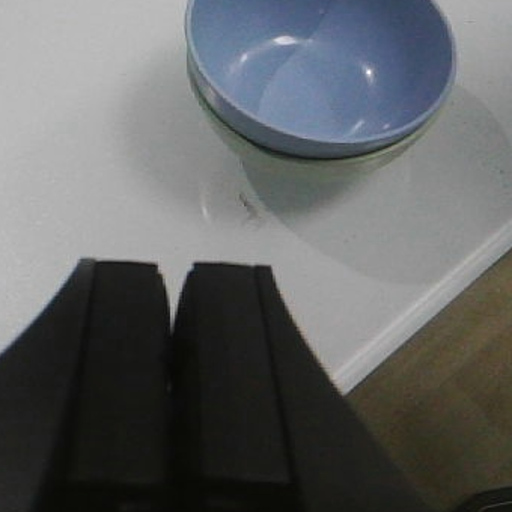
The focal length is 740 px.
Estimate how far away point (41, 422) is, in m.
0.074
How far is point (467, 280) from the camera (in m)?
0.364
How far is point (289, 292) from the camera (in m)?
0.366
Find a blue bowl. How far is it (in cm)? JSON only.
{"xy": [323, 54], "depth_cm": 41.6}
